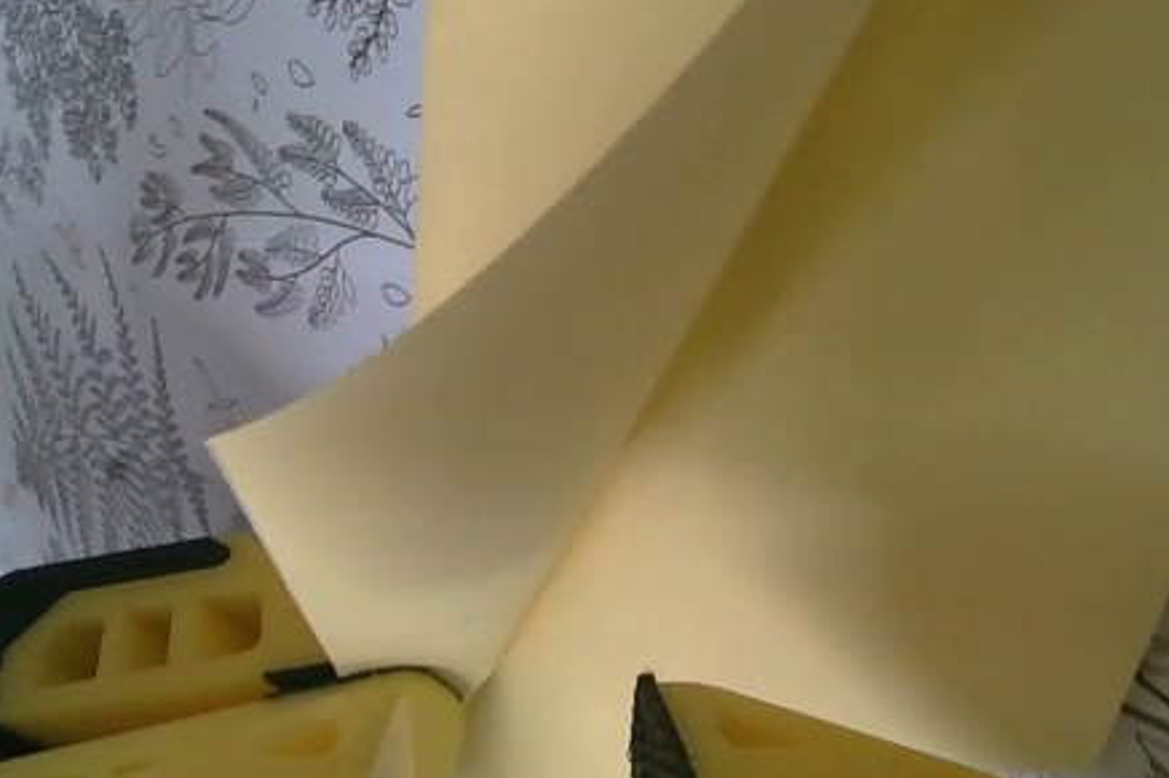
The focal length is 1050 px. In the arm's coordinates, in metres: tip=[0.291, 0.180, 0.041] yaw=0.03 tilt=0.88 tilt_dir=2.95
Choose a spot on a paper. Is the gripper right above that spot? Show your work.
Paper: pixel (897, 509)
Spot straight below the gripper: (736, 614)
Offset right in the picture ≈ 0.017 m
Offset up in the picture ≈ 0.018 m
Picture right, in the arm's axes = (cos(yaw), sin(yaw)) = (cos(0.03), sin(0.03)) = (1.000, 0.030)
Picture up, in the arm's axes = (-sin(yaw), cos(yaw)) = (-0.030, 1.000)
Move = offset right * picture right + offset up * picture up = 0.017 * (1.000, 0.030) + 0.018 * (-0.030, 1.000) = (0.016, 0.019) m
New position = tip + move = (0.291, 0.180) + (0.016, 0.019) = (0.307, 0.199) m
Distance to move = sqrt(0.016^2 + 0.019^2) = 0.025 m
Lined up (within 0.02 m)? 0.025 >= 0.02, so no
